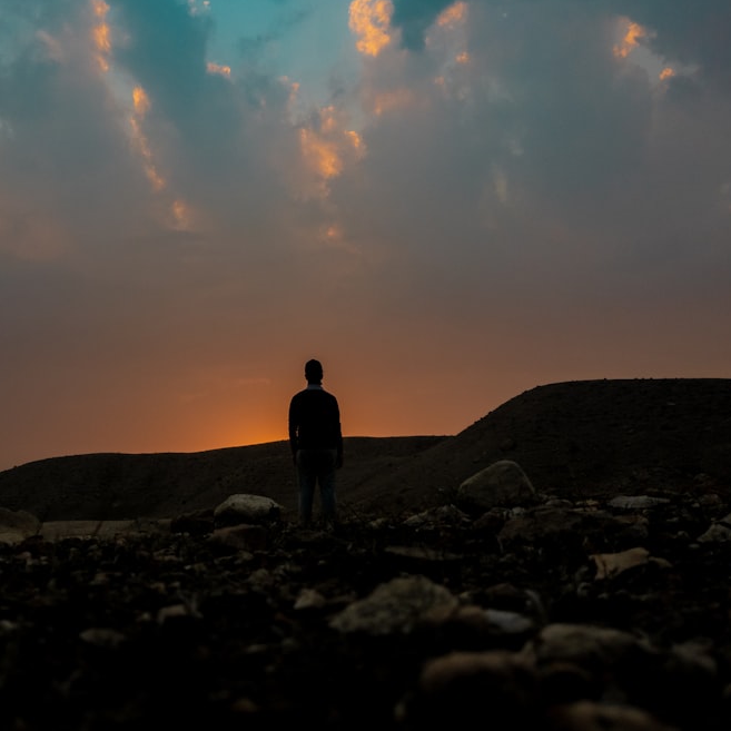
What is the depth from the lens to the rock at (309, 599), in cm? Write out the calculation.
Edges: (293, 604), (326, 600)
Real size parallel to the image plane: about 16.4 cm
Size in pixels = sqrt((326 - 293)^2 + (604 - 600)^2) = 33 px
Focal length: about 780 px
Depth = focal length * real size / size in pixels = 780 * 16.4 / 33 = 387.6 cm
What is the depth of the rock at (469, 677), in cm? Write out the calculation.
Edges: (417, 683), (535, 682)
Real size parallel to the image plane: about 32.3 cm
Size in pixels = sqrt((535 - 417)^2 + (683 - 682)^2) = 118 px
Depth = focal length * real size / size in pixels = 780 * 32.3 / 118 = 213.5 cm
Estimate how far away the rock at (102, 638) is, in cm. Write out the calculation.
Edges: (79, 636), (125, 639)
Real size parallel to the image plane: about 18.9 cm
Size in pixels = sqrt((125 - 79)^2 + (639 - 636)^2) = 46 px
Depth = focal length * real size / size in pixels = 780 * 18.9 / 46 = 320.5 cm
